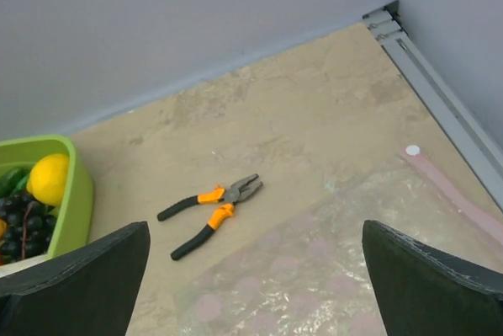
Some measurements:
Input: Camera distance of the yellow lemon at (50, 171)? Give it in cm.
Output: 46.7 cm
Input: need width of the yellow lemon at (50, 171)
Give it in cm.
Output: 4.7 cm
